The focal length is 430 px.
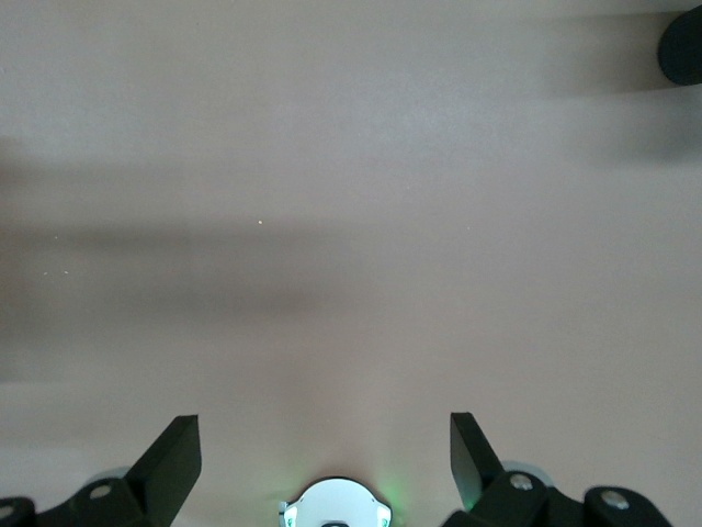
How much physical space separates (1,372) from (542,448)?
0.926 m

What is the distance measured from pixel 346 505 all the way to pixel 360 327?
11.82 inches

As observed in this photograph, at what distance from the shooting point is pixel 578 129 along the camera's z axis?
602mm

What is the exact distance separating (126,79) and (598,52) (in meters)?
0.658

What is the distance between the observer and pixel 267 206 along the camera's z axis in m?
0.634

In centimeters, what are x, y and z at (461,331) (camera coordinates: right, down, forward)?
(17.1, 10.5, 67.7)

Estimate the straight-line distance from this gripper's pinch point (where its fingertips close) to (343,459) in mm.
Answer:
637

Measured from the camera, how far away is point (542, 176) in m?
0.618

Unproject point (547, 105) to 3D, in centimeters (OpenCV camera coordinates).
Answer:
(27.4, -22.5, 59.5)

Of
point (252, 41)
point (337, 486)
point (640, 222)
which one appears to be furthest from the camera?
point (337, 486)

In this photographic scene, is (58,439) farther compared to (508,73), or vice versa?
(58,439)

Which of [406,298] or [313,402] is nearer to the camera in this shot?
[406,298]

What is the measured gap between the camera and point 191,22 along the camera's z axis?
1.888ft

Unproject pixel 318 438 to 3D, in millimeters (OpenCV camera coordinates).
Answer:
(-61, 298, 727)

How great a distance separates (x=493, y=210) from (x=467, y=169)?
72 mm

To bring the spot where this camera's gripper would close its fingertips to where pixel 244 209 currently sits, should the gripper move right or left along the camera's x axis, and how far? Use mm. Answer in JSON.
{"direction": "left", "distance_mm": 154}

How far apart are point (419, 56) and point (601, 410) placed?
25.01 inches

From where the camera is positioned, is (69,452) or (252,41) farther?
(69,452)

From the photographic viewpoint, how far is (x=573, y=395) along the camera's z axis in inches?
27.62

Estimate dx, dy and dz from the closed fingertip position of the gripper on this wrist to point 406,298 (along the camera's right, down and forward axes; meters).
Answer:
(0.093, -0.008, 0.501)

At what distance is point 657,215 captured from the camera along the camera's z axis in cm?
62.9

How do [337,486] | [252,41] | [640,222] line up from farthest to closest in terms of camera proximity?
1. [337,486]
2. [640,222]
3. [252,41]

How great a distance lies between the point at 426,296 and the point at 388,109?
0.285 meters

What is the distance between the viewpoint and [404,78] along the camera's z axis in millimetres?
589

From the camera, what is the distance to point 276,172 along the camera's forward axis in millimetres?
622

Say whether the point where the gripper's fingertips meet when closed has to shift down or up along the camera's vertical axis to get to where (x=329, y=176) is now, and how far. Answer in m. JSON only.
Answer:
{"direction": "up", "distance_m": 0.190}

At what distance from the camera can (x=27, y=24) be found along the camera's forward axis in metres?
0.579
